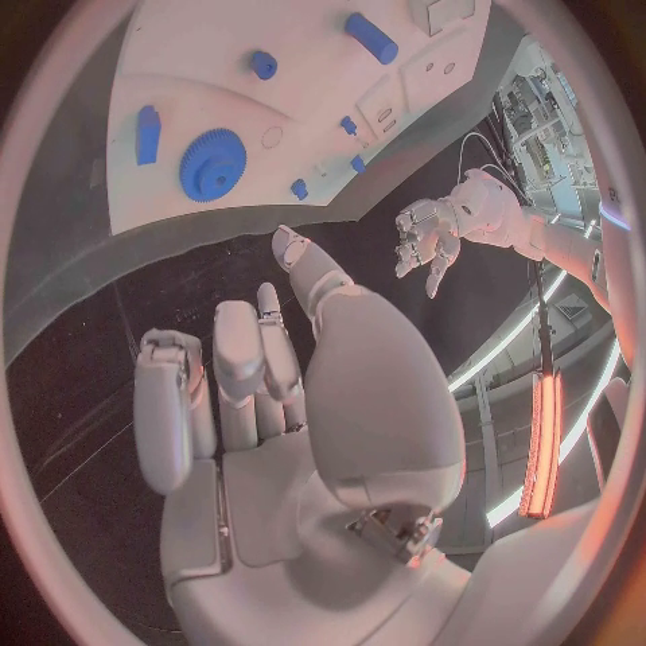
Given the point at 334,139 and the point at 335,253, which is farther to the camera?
the point at 335,253

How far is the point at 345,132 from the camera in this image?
0.191 metres

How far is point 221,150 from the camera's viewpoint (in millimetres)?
102

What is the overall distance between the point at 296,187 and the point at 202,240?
146 millimetres

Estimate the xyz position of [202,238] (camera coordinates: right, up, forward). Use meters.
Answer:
(-0.153, 0.090, 0.203)

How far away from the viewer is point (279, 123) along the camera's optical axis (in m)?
0.128

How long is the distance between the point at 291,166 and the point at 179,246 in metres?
0.163

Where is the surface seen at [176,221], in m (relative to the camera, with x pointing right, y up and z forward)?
(-0.146, 0.085, 0.143)

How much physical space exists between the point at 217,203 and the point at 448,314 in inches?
48.71

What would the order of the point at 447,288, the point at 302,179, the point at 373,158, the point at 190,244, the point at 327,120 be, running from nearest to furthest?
the point at 327,120 < the point at 190,244 < the point at 302,179 < the point at 373,158 < the point at 447,288

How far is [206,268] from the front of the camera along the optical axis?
2.036ft

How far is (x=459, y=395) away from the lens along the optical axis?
2.406 m

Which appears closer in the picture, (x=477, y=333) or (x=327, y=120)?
(x=327, y=120)

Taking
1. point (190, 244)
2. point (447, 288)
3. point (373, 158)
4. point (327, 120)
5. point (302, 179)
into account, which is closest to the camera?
point (327, 120)

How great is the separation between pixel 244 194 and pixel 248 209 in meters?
0.034

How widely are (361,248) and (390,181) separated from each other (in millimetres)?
435

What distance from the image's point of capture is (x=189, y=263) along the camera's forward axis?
57.4cm

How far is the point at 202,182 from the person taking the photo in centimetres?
10.8

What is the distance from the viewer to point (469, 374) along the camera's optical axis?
5.688 feet

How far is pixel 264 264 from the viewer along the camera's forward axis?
0.819m

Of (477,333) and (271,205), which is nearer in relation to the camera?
(271,205)

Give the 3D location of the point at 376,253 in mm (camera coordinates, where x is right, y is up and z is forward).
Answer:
(326, 306, 943)

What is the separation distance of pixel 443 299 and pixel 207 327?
1.246 m
